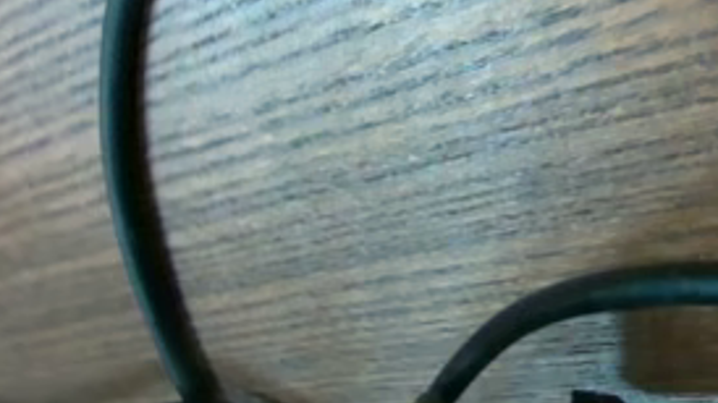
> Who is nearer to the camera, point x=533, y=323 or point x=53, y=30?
Point x=533, y=323.
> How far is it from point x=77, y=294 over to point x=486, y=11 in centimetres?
Approximately 9.6 centimetres.
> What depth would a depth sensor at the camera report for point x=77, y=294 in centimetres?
Approximately 15.8 centimetres.
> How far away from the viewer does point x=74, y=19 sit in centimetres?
Approximately 13.1 centimetres.
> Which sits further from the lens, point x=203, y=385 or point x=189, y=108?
Point x=203, y=385.
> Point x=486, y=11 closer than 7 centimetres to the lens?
Nope.
